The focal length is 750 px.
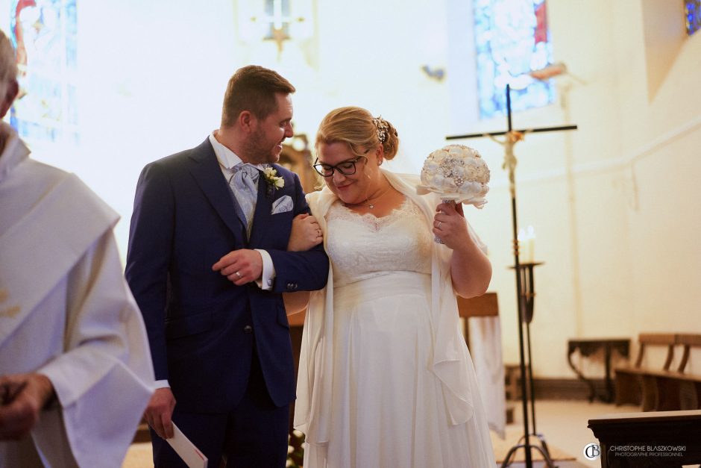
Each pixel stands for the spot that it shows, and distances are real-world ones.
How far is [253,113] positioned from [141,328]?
4.31 ft

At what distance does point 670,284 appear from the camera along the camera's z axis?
8.80 meters

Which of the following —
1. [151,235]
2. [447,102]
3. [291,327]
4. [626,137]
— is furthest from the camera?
[447,102]

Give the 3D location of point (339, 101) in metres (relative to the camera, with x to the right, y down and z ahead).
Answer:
(-0.18, -2.18, 12.25)

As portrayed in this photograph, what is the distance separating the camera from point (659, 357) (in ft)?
29.7

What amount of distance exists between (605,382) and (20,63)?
8.67m

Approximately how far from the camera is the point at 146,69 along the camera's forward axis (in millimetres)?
11430

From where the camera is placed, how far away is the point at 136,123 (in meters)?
11.2

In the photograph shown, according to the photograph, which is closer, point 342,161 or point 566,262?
point 342,161

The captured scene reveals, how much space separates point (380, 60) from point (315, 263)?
9.96 meters

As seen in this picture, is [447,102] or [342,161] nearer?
[342,161]

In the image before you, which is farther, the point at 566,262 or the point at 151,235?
the point at 566,262

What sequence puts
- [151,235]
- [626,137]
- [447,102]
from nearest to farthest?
[151,235], [626,137], [447,102]

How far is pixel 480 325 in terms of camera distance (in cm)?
505

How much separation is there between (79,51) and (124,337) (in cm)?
1011

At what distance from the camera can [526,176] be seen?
11.1m

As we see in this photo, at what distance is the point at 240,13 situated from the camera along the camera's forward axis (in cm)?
1246

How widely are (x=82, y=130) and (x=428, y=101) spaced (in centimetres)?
528

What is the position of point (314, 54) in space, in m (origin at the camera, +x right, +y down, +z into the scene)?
(-0.61, -3.01, 12.48)

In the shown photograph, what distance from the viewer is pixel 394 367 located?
110 inches

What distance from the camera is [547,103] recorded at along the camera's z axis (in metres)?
11.2

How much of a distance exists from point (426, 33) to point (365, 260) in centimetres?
987

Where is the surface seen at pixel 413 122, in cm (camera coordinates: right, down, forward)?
(101, -178, 1198)
